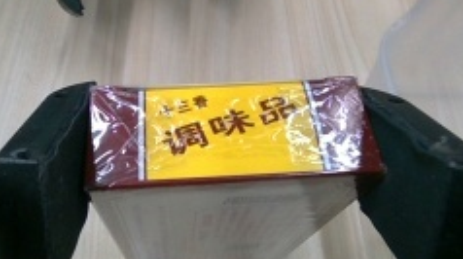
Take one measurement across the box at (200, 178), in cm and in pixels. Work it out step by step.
Physical span ~ 5.4 cm
Opposite edges: (88, 182), (381, 172)
Apparent span = sqrt((381 - 88)**2 + (182 - 172)**2) = 293 px
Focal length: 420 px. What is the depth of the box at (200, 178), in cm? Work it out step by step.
Distance from the camera = focal length * physical span / apparent span = 420 * 5.4 / 293 = 7.7 cm
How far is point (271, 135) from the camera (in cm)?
8.0
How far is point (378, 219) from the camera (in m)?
0.084
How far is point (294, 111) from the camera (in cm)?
8.3
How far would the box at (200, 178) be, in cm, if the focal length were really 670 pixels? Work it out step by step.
Distance from the camera = focal length * physical span / apparent span = 670 * 5.4 / 293 = 12.3 cm
